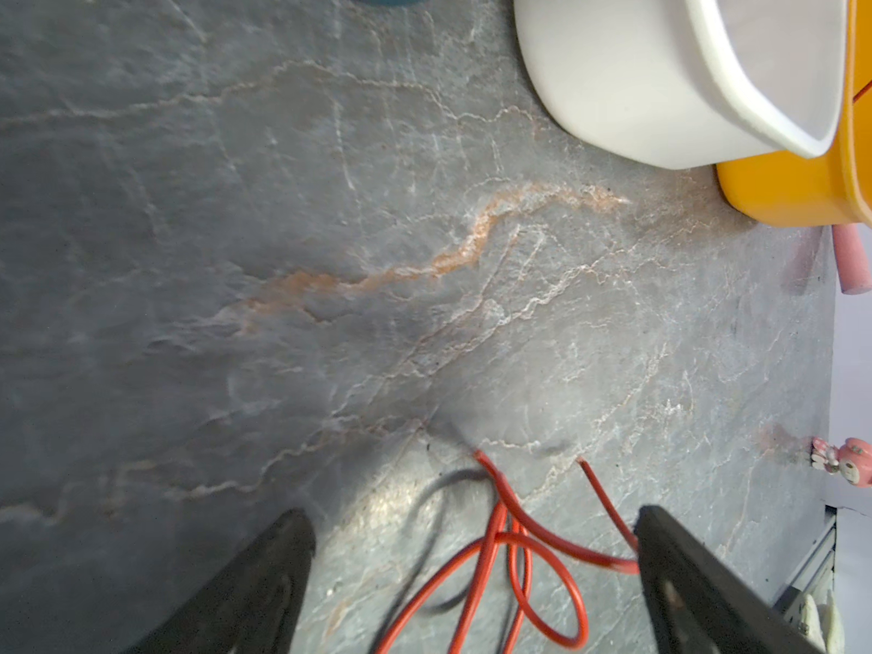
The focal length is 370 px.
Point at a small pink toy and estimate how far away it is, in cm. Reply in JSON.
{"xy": [860, 464], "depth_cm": 39.0}
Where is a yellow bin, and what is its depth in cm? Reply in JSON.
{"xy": [835, 189], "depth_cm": 20.0}
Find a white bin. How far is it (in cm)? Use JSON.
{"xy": [682, 83], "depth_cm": 10.5}
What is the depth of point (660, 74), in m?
0.105
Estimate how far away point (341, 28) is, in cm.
10.1
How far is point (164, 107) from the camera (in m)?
0.080
